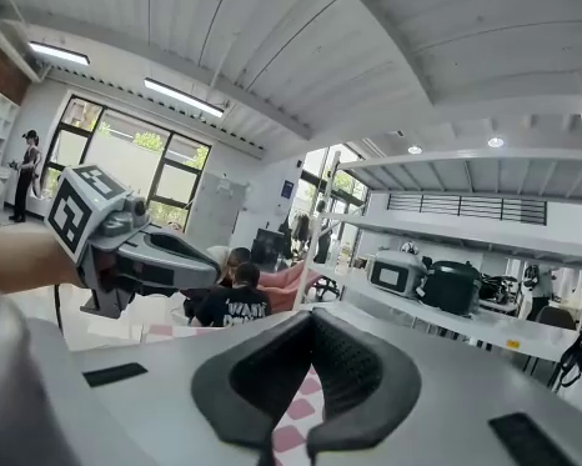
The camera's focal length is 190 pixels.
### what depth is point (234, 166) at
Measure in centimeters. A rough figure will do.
It's 408 cm away.

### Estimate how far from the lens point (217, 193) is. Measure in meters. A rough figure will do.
Somewhere near 3.70 m.

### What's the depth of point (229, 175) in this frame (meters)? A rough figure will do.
It's about 4.04 m away.

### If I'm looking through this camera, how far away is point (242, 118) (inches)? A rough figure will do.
117 in or so.

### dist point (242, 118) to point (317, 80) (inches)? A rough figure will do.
69 in

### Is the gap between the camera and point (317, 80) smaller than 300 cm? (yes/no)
Yes

